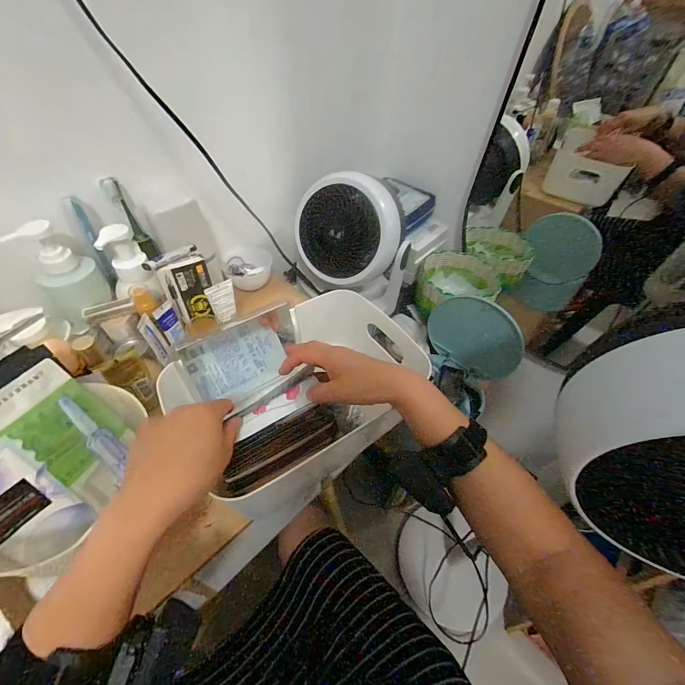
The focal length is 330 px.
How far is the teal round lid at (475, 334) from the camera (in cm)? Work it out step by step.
Edges: (428, 338), (523, 338)
True size: about 18.8 cm
Size in pixels = 523 - 428 = 95 px
Distance from the camera = focal length * true size / size in pixels = 330 * 18.8 / 95 = 65.3 cm
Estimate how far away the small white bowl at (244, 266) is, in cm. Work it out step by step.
Edges: (222, 269), (271, 269)
True size: about 10.0 cm
Size in pixels = 271 - 222 = 49 px
Distance from the camera = focal length * true size / size in pixels = 330 * 10.0 / 49 = 67.3 cm
